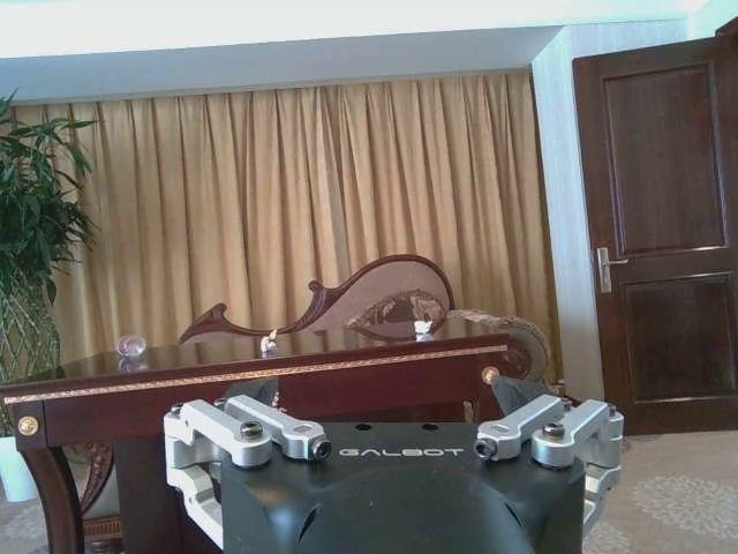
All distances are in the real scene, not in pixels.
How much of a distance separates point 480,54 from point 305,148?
1.297 metres

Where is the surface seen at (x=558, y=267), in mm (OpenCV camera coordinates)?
(1225, -80, 2832)

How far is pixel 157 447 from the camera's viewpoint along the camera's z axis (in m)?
1.394

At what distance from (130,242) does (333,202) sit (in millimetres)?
1424

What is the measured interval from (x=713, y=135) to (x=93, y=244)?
3751 millimetres

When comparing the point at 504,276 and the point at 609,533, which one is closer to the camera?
the point at 609,533

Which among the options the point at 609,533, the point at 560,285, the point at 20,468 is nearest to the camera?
the point at 609,533

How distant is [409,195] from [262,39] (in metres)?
1.414

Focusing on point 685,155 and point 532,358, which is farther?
point 685,155

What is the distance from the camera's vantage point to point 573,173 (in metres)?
2.545

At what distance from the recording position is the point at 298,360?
3.427 feet

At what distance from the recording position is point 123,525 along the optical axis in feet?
4.624

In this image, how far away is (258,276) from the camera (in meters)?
3.186

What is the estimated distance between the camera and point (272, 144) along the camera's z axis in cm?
317.1

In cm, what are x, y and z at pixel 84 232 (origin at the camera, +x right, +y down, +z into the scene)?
(-168.4, -28.6, 270.2)

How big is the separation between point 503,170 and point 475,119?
42.7 centimetres

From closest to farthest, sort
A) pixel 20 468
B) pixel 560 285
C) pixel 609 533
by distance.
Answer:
pixel 609 533, pixel 20 468, pixel 560 285

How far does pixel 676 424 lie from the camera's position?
2.329 meters

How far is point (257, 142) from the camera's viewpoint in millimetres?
3176

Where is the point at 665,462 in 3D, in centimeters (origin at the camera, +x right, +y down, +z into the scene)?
(137.3, 83.0, 203.4)

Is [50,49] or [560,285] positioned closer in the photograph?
[50,49]

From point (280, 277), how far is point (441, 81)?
6.051ft

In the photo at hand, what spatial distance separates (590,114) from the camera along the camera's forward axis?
2.368 m
